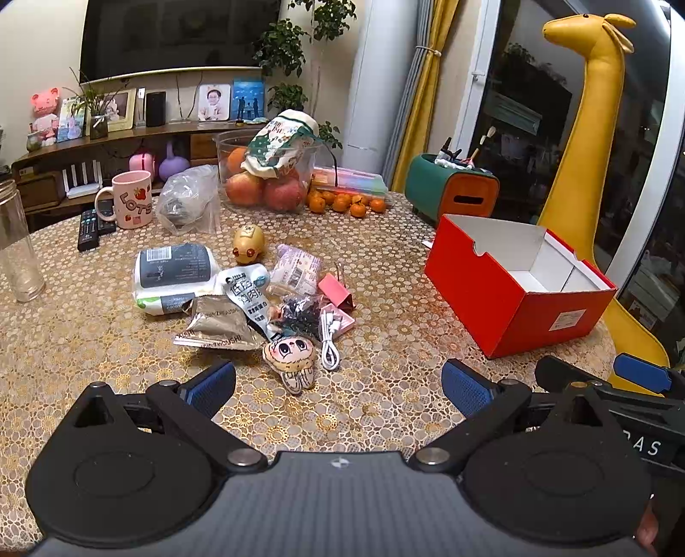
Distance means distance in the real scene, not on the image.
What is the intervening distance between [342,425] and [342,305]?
17.1 centimetres

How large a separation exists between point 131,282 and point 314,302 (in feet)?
0.90

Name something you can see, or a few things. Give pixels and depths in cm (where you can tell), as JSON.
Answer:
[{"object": "open red cardboard box", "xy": [514, 300], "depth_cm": 33.8}, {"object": "coiled white cable", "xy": [327, 336]}, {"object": "pale printed packet", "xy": [296, 268], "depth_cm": 41.9}, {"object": "glass jar", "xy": [17, 249]}, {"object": "pink mug", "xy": [131, 206], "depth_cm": 49.7}, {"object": "flat cartoon-face charm", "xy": [291, 358], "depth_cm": 30.8}]

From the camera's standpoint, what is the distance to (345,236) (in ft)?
1.99

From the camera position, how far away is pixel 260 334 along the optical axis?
0.36 meters

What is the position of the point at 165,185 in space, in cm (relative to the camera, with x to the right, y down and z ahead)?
(-31.9, -18.2, 50.8)

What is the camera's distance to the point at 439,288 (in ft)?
1.62

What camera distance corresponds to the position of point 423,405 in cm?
31.7

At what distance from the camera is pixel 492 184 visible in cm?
68.0

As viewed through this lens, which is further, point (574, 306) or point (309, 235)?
point (309, 235)

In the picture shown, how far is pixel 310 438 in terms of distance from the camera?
10.62 inches

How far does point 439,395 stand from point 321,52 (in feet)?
6.51

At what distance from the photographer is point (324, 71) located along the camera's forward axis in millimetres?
1644

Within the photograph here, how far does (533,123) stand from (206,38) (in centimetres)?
223.0

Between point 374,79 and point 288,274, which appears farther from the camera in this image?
point 374,79

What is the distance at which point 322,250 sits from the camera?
0.55m

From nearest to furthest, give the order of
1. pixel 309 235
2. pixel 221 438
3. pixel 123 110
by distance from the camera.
pixel 221 438, pixel 309 235, pixel 123 110

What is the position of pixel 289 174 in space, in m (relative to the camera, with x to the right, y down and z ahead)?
(-0.104, -0.230, 0.634)
